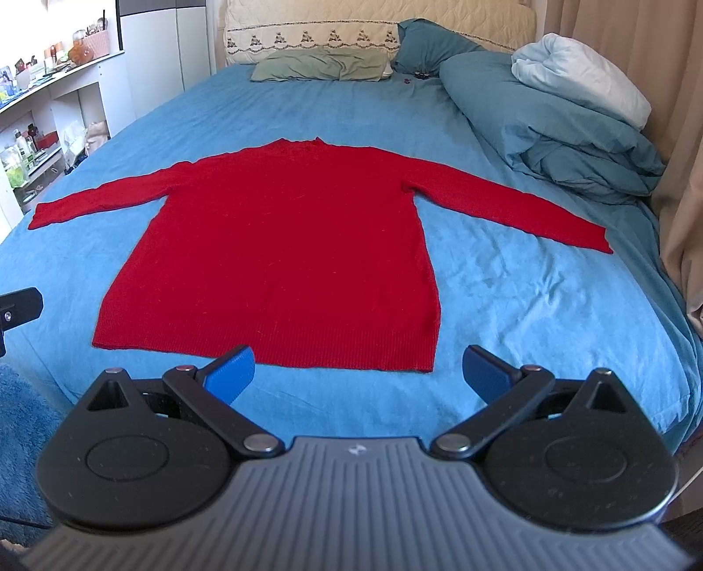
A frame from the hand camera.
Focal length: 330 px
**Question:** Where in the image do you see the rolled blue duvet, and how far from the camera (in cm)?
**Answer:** column 549, row 123, 57.6 centimeters

